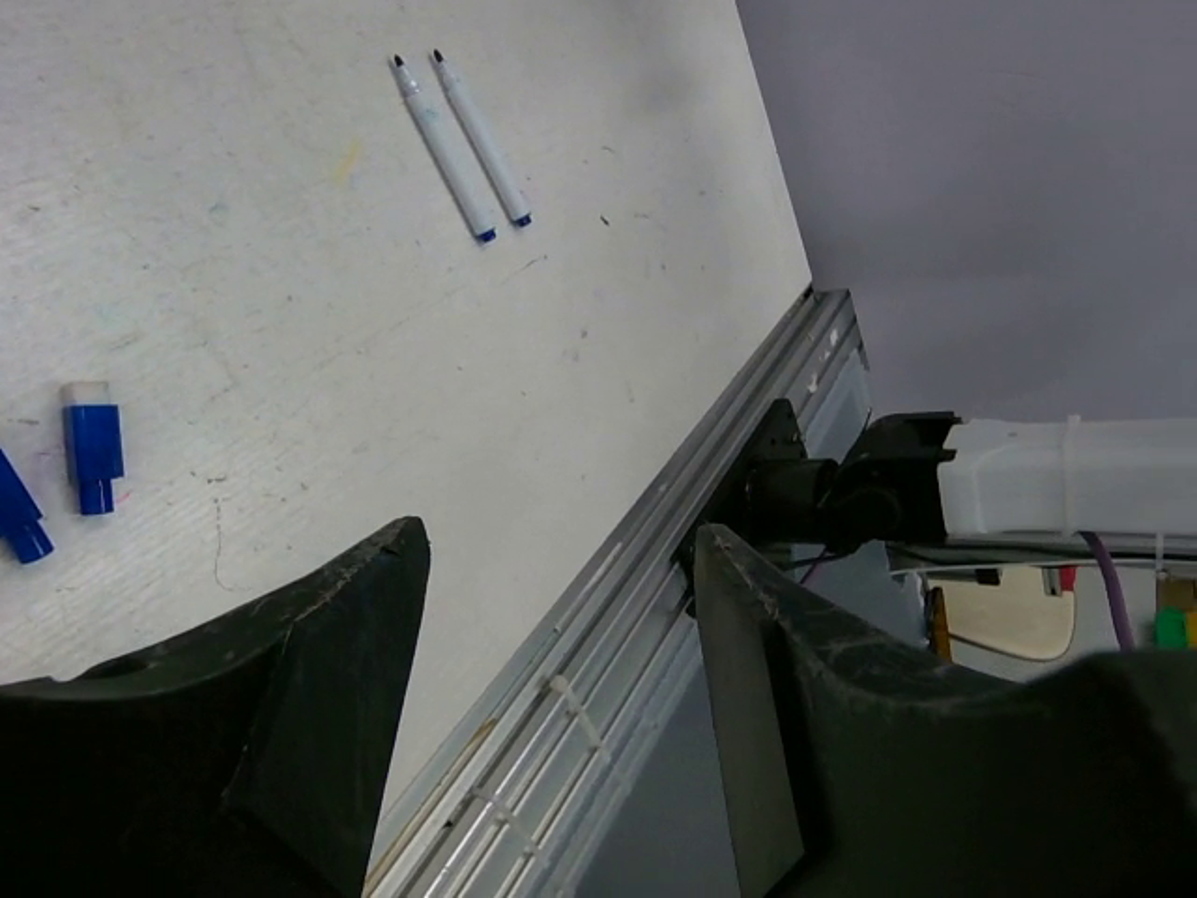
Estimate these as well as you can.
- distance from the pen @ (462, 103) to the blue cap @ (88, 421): 8.7in
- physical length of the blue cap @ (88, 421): 1.5in
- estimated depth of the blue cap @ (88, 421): 8.5in
